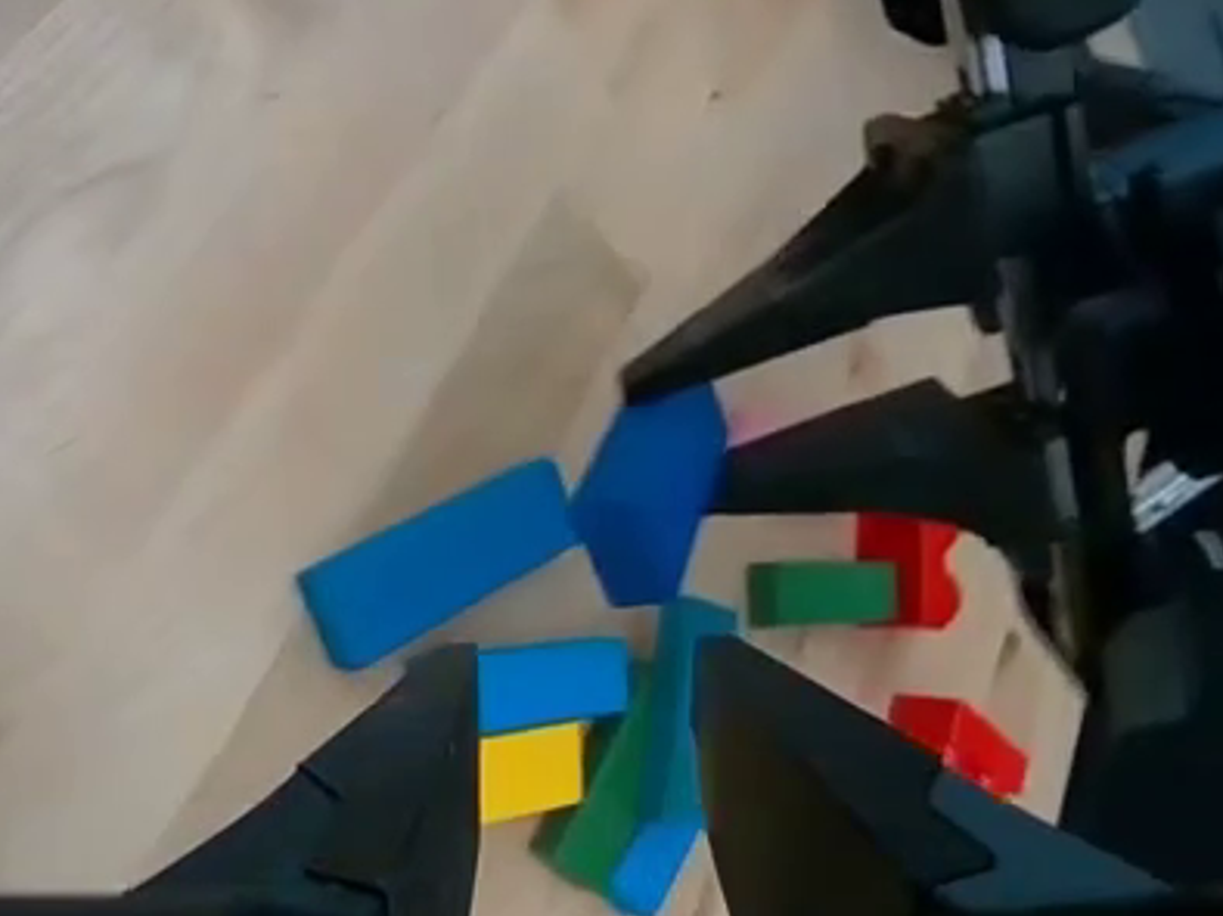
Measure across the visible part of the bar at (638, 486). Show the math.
Real span ≈ 2.8 cm
Edge pixels: (588, 470), (706, 509)
Span in the image = √((706 - 588)² + (509 - 470)²) = 124 px
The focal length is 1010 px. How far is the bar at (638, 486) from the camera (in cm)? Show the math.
Depth = focal length × real span / span in the image = 1010 × 2.8 / 124 = 22.8 cm
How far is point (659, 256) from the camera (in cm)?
36.8
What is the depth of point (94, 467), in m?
0.244
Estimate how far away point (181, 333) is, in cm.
26.0
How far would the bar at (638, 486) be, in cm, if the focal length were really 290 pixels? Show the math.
Depth = focal length × real span / span in the image = 290 × 2.8 / 124 = 6.5 cm
